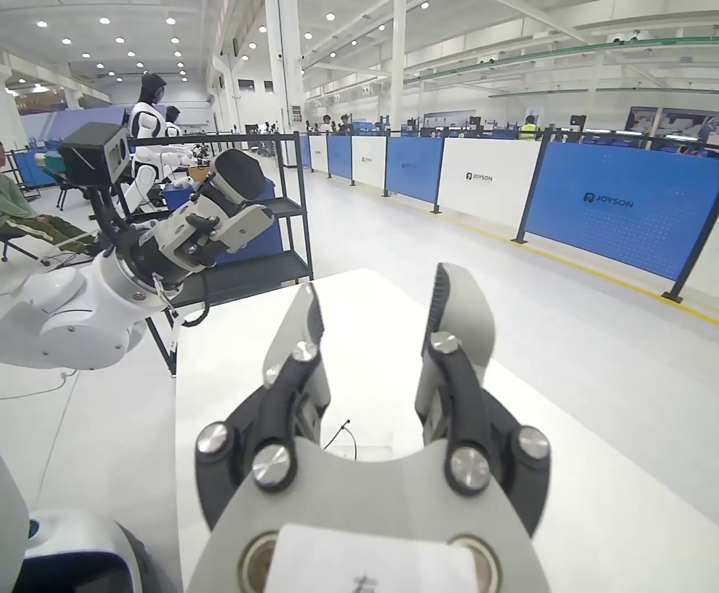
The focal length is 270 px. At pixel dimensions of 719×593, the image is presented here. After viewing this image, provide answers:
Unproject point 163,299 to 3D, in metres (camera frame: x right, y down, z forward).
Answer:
(-0.222, 0.016, 0.268)

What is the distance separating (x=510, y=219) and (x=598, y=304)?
4.775 ft

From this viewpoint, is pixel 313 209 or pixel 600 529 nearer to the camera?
pixel 600 529

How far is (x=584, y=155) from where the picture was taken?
238.1 cm

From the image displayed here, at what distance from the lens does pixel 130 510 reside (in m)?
0.85

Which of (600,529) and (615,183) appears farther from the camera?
(615,183)

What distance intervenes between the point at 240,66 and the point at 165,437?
7.08 metres

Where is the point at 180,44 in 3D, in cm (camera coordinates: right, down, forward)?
(-427.4, -525.2, 526.3)

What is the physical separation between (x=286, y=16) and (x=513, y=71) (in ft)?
14.03

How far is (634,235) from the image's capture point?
87.30 inches

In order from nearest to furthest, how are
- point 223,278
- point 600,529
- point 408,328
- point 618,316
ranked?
point 600,529 → point 408,328 → point 223,278 → point 618,316

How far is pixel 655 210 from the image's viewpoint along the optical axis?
6.738 ft

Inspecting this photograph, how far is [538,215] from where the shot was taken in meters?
2.88

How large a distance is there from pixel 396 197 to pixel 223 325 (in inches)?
192.95

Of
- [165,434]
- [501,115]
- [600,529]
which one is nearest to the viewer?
[600,529]

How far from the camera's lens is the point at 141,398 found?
4.164ft

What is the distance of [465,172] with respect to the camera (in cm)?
353.4

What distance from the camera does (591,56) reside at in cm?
431.4

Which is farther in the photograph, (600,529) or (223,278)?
(223,278)

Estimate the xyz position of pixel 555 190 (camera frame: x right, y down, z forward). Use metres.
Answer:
(1.818, -0.945, 2.666)

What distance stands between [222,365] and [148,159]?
2716mm

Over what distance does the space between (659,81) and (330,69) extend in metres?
6.00

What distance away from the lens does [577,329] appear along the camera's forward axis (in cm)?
178.6
